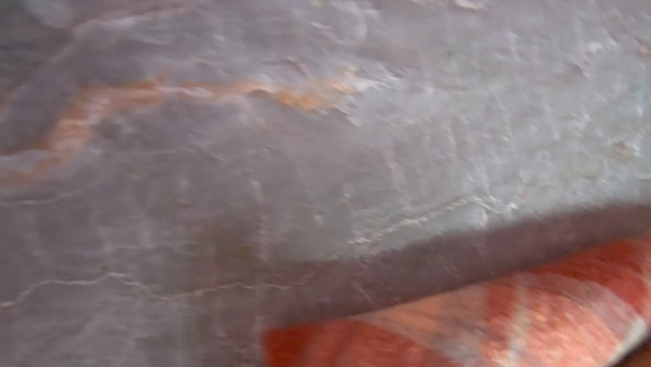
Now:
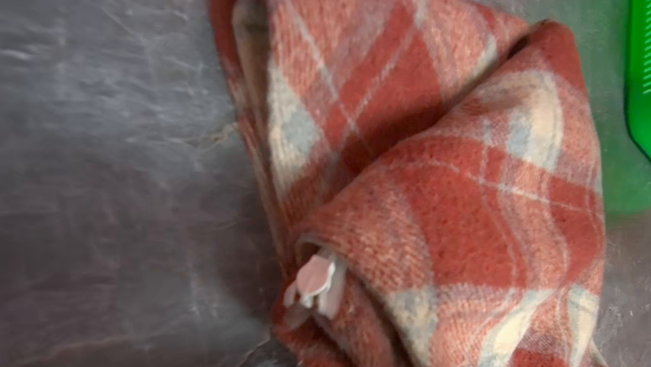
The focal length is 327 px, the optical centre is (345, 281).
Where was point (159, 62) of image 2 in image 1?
out of view
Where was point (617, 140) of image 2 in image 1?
out of view
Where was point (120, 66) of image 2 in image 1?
out of view
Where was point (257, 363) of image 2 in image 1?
out of view
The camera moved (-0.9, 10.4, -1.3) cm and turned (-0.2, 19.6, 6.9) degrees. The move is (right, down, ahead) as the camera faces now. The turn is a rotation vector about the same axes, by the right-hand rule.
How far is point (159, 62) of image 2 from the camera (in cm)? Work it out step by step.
In image 1: out of view, so can't triangulate
Depth ≈ 9.5 cm
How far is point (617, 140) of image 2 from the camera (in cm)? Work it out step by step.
In image 1: out of view, so can't triangulate
Depth ≈ 34.5 cm
